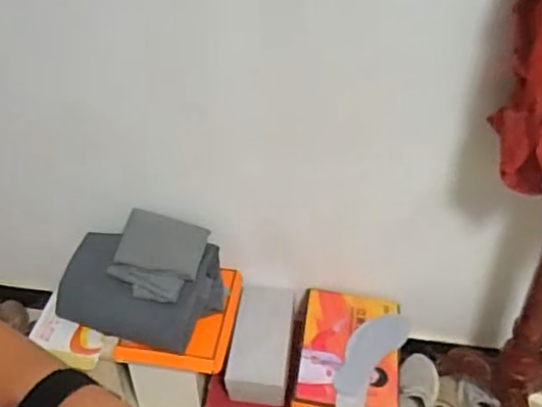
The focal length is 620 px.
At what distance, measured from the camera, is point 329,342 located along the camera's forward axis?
4.921 feet

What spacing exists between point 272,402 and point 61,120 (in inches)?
33.75

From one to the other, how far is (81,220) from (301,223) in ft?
1.980

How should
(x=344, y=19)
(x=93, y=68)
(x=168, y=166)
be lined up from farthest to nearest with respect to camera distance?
(x=168, y=166)
(x=93, y=68)
(x=344, y=19)

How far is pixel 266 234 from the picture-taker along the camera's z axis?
1622 millimetres

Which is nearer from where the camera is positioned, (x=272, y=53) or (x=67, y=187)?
(x=272, y=53)

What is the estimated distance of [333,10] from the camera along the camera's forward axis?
48.42 inches

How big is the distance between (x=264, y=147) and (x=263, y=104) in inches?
4.45

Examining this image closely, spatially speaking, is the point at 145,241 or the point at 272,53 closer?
the point at 272,53

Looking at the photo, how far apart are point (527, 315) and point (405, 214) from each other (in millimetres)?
341

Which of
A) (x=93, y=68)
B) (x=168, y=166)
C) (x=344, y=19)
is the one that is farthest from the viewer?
(x=168, y=166)

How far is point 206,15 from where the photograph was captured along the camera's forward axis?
4.162 ft

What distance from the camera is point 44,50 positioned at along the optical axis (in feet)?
4.590

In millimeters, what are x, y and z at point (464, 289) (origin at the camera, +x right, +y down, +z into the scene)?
(446, 198, 1536)

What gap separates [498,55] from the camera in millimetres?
1201

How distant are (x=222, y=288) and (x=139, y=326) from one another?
22.4 centimetres

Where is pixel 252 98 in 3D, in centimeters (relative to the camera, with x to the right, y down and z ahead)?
(-4.8, -24.9, 145.1)

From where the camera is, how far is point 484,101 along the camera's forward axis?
1288 millimetres

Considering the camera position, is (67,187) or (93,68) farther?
(67,187)

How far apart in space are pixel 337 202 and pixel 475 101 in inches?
16.41

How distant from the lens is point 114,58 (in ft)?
4.569

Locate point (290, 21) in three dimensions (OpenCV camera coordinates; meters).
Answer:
(0.036, -0.376, 1.272)

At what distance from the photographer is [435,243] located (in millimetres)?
1498
